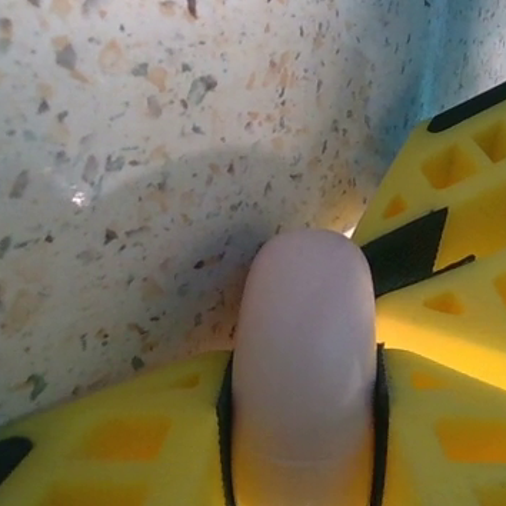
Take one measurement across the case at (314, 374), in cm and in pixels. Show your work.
Real size ≈ 1.9 cm
Endpoints: (233, 374), (375, 374)
Apparent size = 375 - 233 = 142 px
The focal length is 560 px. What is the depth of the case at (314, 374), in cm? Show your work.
Depth = focal length · real size / apparent size = 560 · 1.9 / 142 = 7.5 cm
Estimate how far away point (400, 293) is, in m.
0.099
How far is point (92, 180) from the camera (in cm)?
6.8
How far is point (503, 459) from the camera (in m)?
0.066
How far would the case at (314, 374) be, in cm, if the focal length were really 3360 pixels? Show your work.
Depth = focal length · real size / apparent size = 3360 · 1.9 / 142 = 45.0 cm
